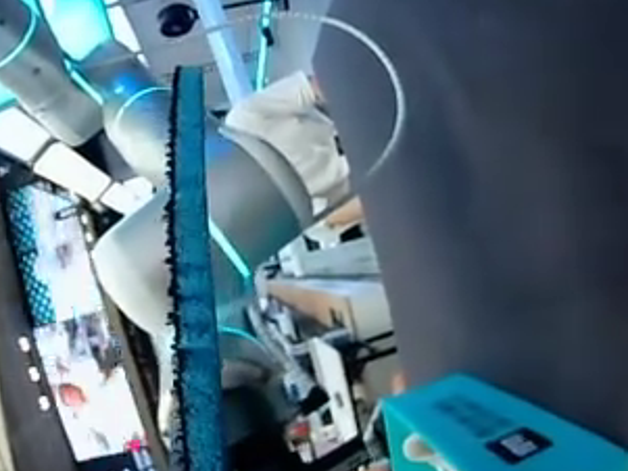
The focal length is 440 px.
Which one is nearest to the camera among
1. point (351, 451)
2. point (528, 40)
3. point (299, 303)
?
point (351, 451)

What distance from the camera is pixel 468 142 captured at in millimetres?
489

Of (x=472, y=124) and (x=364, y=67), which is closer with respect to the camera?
(x=472, y=124)

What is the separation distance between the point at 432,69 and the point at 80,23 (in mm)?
1087

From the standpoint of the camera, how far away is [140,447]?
20.645ft

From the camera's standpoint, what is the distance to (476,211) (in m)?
0.51

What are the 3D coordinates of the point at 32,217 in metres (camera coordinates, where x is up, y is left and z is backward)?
(0.437, 4.332, -5.912)

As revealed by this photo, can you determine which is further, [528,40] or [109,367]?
[109,367]

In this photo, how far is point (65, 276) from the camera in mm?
6080

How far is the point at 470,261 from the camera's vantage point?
55.4cm

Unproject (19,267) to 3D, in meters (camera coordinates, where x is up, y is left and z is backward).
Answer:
(-0.356, 4.541, -5.784)

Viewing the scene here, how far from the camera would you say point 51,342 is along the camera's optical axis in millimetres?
5864

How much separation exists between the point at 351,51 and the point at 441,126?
0.27m

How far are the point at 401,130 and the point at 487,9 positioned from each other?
0.951ft

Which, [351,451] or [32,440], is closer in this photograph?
[351,451]

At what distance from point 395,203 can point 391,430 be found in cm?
37.0

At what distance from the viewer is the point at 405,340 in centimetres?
86.0

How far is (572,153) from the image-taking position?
329 mm

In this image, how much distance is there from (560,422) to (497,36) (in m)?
0.38

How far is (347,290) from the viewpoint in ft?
9.30

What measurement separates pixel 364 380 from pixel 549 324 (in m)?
2.00

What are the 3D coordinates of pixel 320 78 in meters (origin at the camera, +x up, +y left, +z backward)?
(0.345, -0.026, -0.928)

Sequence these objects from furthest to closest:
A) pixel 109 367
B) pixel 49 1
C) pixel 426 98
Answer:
pixel 109 367
pixel 49 1
pixel 426 98
